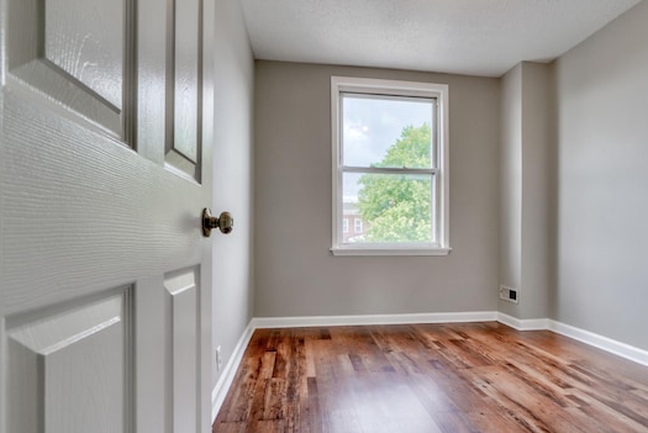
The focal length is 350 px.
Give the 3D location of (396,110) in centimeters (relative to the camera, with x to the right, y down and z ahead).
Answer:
(73, -104, 351)

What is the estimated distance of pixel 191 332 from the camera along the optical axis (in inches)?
30.1

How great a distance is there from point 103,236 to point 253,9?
2.67 metres

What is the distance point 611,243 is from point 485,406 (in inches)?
67.7

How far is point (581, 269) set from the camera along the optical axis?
272 cm

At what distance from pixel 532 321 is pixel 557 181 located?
1.28m

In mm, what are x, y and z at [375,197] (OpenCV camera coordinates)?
(520, -175, 3455)

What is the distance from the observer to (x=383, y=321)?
332 cm

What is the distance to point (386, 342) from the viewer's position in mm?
2767

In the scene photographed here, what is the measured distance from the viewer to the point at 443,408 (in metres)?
1.66

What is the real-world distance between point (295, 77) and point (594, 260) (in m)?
2.98

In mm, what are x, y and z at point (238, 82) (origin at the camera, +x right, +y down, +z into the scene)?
(-561, -899, 2479)

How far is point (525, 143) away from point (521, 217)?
680 mm

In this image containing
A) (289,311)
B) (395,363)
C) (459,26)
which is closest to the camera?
(395,363)

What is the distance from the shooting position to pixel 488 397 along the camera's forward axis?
1753 mm

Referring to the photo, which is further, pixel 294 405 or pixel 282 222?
pixel 282 222

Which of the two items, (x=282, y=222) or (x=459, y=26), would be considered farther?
(x=282, y=222)

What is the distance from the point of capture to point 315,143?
132 inches

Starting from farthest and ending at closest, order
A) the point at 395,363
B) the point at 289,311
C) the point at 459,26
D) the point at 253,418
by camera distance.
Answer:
the point at 289,311 > the point at 459,26 > the point at 395,363 > the point at 253,418

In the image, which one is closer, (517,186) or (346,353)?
(346,353)

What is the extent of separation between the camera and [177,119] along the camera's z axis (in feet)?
2.30

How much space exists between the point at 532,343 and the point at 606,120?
180cm

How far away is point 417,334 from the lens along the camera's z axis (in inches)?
117
